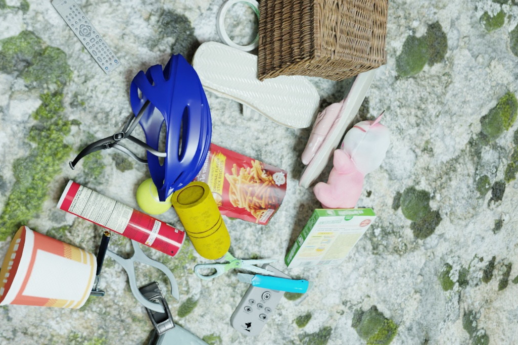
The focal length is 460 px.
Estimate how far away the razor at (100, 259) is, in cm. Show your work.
Edges: (107, 231), (97, 296)
True size across the line of sight ~ 11.5 cm
Apparent size = sqrt((107 - 97)**2 + (296 - 231)**2) = 66 px
Depth = focal length * true size / apparent size = 460 * 11.5 / 66 = 80.2 cm
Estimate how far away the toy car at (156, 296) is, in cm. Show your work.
Edges: (146, 284), (165, 331)
True size across the line of sight ~ 9.4 cm
Apparent size = sqrt((165 - 146)**2 + (331 - 284)**2) = 51 px
Depth = focal length * true size / apparent size = 460 * 9.4 / 51 = 84.8 cm
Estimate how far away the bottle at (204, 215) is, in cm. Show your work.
Edges: (185, 186), (221, 257)
True size across the line of sight ~ 14.5 cm
Apparent size = sqrt((221 - 185)**2 + (257 - 186)**2) = 80 px
Depth = focal length * true size / apparent size = 460 * 14.5 / 80 = 83.4 cm
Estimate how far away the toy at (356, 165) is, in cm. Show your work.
Edges: (382, 113), (324, 207)
True size across the line of sight ~ 22.1 cm
Apparent size = sqrt((382 - 324)**2 + (207 - 113)**2) = 110 px
Depth = focal length * true size / apparent size = 460 * 22.1 / 110 = 92.4 cm
